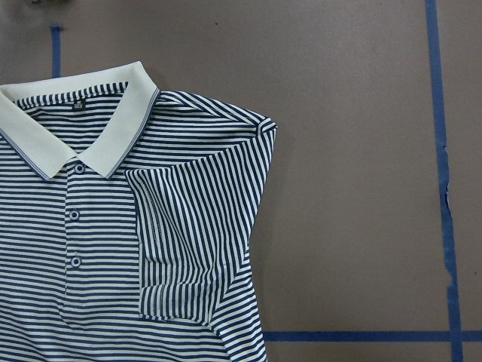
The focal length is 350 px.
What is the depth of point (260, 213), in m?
0.35
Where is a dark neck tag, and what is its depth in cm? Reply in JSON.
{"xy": [79, 105], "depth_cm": 37.6}
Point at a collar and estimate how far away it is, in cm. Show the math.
Position in the image: (41, 148)
Opposite edges: (73, 75), (89, 166)
Span in the image = sqrt((89 - 73)^2 + (166 - 75)^2) = 92 px
Physical span ≈ 10.4 cm
Depth = focal length * physical span / span in the image = 350 * 10.4 / 92 = 39.6 cm
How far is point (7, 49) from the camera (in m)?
0.40
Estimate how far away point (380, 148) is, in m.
0.34
